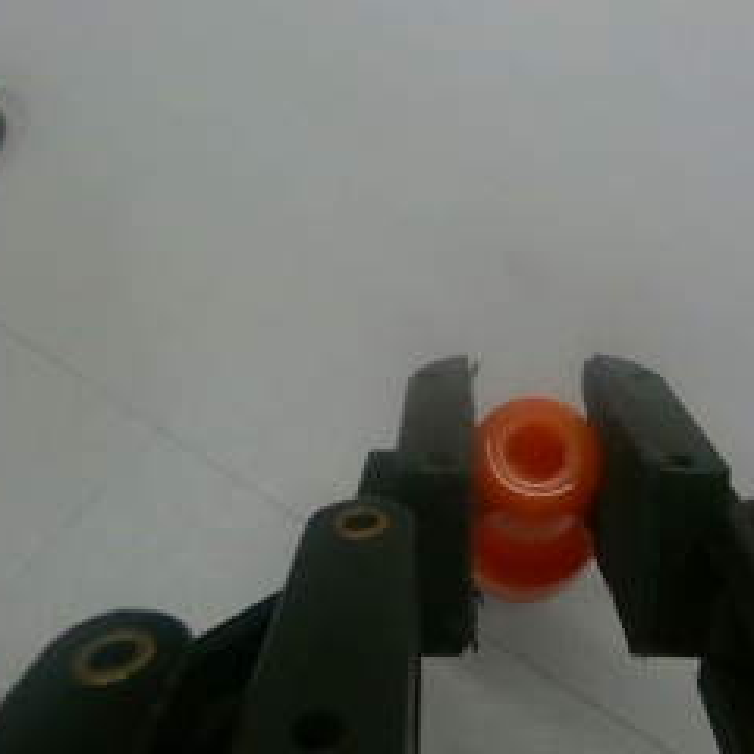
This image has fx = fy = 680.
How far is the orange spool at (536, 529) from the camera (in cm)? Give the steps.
Physical size ≈ 2.8 cm
Edges: (534, 599), (540, 401)
Size in the image = √((540 - 534)² + (599 - 401)²) = 198 px
Distance = focal length × physical size / size in the image = 680 × 2.8 / 198 = 9.6 cm
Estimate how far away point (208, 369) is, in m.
0.167
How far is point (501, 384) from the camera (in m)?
0.161
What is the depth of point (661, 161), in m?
0.200
